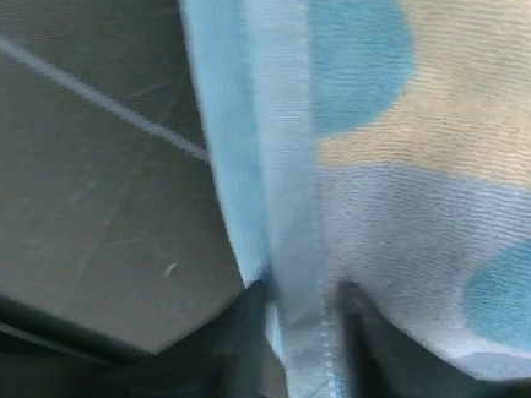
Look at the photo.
The cloth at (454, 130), relative to the gripper: left side or right side?
A. right B. left
A.

